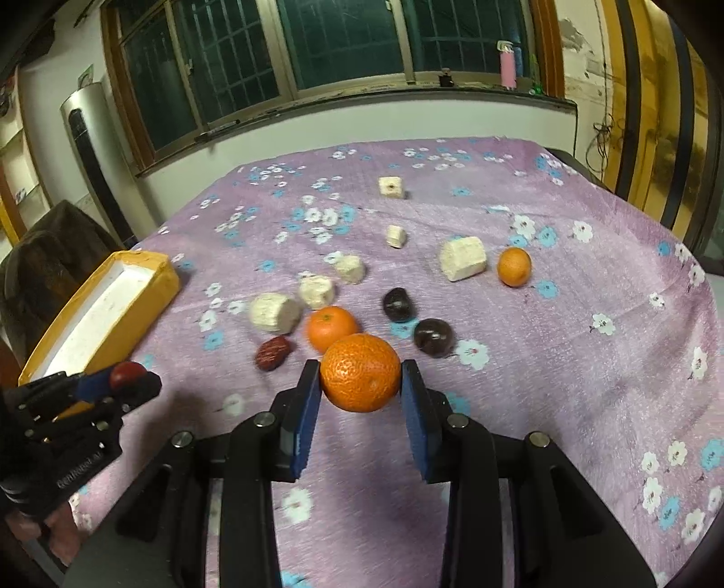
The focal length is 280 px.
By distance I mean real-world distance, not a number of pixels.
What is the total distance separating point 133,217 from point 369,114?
5.216 feet

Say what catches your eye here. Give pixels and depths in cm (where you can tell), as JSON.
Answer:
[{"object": "wrinkled red date", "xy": [273, 353], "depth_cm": 18.1}, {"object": "pale chunky block", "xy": [463, 259], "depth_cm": 20.1}, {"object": "middle-sized orange", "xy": [331, 328], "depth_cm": 17.3}, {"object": "purple flowered tablecloth", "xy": [566, 362], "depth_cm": 14.1}, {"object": "pink bottle", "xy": [508, 66]}, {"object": "small orange", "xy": [514, 267], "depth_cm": 18.4}]

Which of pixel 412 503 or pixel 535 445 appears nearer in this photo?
pixel 535 445

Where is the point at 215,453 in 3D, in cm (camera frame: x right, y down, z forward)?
(-4.1, 4.5, 6.4)

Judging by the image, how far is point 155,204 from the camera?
1.592 m

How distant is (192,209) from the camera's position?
19.51 inches

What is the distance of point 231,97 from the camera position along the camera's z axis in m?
1.196

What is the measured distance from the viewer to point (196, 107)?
1118mm

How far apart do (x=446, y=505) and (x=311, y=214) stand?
327 millimetres

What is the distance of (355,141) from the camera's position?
111.3cm

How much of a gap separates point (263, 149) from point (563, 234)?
1.395m

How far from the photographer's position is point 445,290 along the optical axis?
0.686 ft

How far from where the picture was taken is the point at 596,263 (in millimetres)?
181

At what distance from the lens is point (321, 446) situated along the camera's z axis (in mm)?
140

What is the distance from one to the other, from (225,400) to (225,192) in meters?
0.499

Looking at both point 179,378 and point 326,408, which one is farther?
point 179,378

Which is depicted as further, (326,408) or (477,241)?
(477,241)

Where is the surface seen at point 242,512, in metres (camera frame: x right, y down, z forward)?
(-0.024, 0.044, 0.041)
